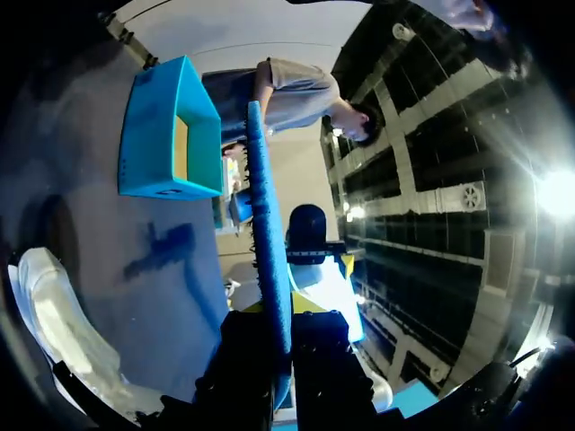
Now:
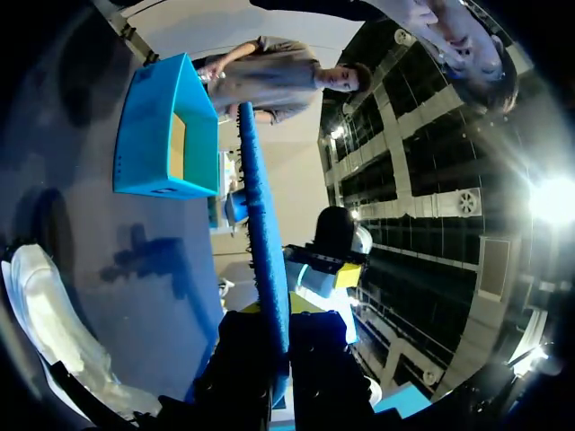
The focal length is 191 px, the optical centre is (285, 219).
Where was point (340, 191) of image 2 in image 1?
[344, 189]
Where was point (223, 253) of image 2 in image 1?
[228, 253]
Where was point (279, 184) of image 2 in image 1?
[283, 183]
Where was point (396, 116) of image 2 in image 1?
[398, 111]
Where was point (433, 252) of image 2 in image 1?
[438, 248]
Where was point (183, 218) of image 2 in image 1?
[188, 219]
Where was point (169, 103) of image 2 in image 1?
[171, 106]
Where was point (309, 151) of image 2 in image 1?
[311, 149]
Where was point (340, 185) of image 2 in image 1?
[344, 182]
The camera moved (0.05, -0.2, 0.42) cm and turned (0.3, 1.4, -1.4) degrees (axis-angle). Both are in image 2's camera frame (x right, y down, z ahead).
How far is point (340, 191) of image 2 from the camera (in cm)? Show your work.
In image 1: (344, 189)
Lens distortion: small
Without the rotation = (344, 189) rotated by (-0.3, -1.4, 1.4) degrees = (340, 192)
Disparity in y = 192 - 191 = 1 px, too small to triangulate
Depth ≈ 655.8 cm
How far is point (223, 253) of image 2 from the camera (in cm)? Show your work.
In image 1: (228, 253)
Lens distortion: small
Without the rotation = (228, 253) rotated by (-0.3, -1.4, 1.4) degrees = (222, 253)
Disparity in x = 222 - 223 = -1 px, too small to triangulate
Depth ≈ 225.8 cm
